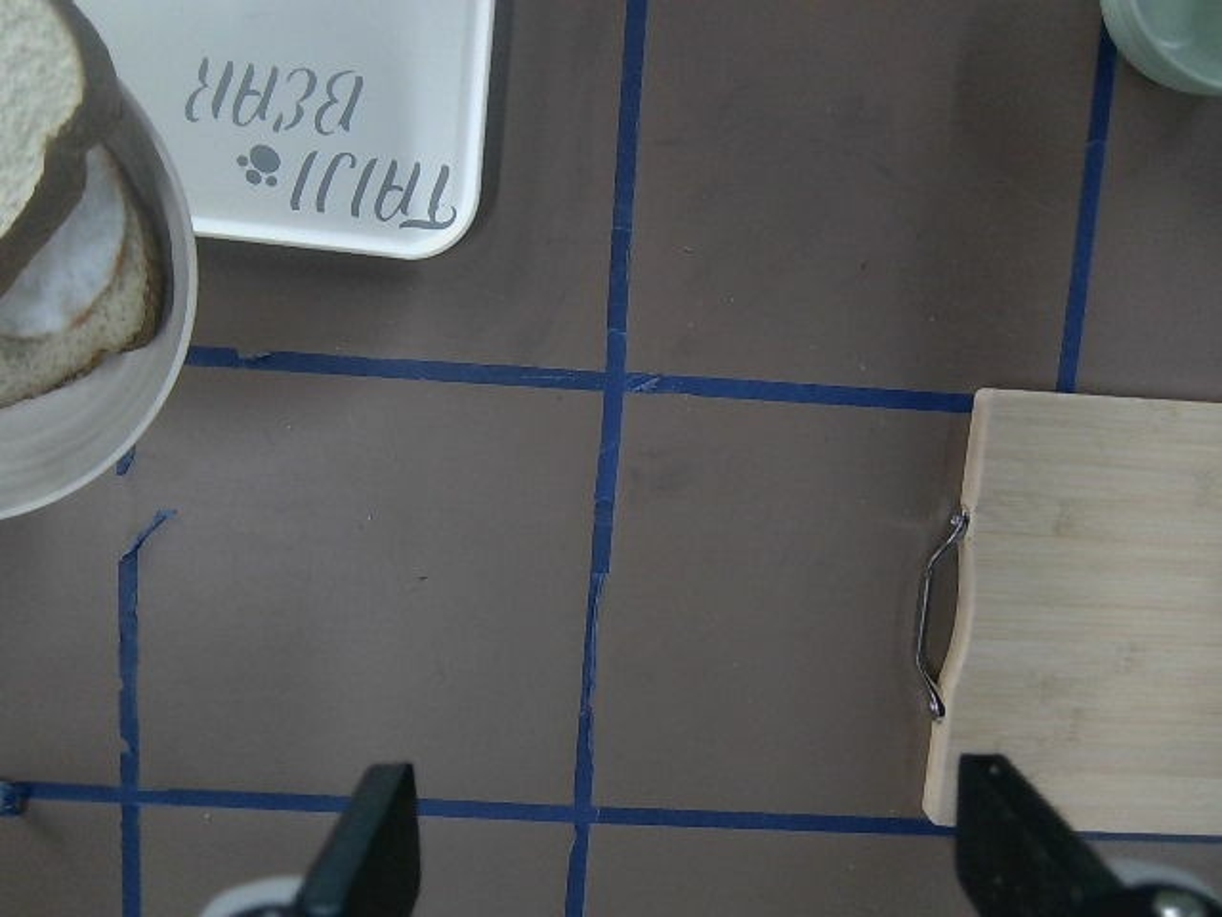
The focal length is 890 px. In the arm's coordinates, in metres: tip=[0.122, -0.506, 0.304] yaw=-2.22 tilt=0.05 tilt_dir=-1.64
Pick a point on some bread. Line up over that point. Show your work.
Bread: pixel (62, 106)
Going straight down, the gripper lands at: (614, 520)
Error right in the image ≈ -0.156 m
Error up in the image ≈ 0.151 m
Image right, in the arm's axes = (cos(yaw), sin(yaw)) = (cos(-2.22), sin(-2.22)) = (-0.605, -0.797)
Image up, in the arm's axes = (-sin(yaw), cos(yaw)) = (0.797, -0.605)
Move = error right × image right + error up × image up = -0.156 × (-0.605, -0.797) + 0.151 × (0.797, -0.605) = (0.215, 0.033) m
Target = tip + move = (0.122, -0.506) + (0.215, 0.033) = (0.337, -0.473) m
Length of the move = √(0.215² + 0.033²) = 0.218 m
Lined up before the move (within 0.02 m)? 0.218 ≥ 0.02, so no
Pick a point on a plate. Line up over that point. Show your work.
Plate: pixel (319, 123)
Going straight down, the gripper lands at: (614, 520)
Error right in the image ≈ -0.139 m
Error up in the image ≈ 0.202 m
Image right, in the arm's axes = (cos(yaw), sin(yaw)) = (cos(-2.22), sin(-2.22)) = (-0.605, -0.797)
Image up, in the arm's axes = (-sin(yaw), cos(yaw)) = (0.797, -0.605)
Move = error right × image right + error up × image up = -0.139 × (-0.605, -0.797) + 0.202 × (0.797, -0.605) = (0.245, -0.011) m
Target = tip + move = (0.122, -0.506) + (0.245, -0.011) = (0.367, -0.517) m
Length of the move = √(0.245² + (-0.011)²) = 0.245 m
Lined up before the move (within 0.02 m)? 0.245 ≥ 0.02, so no
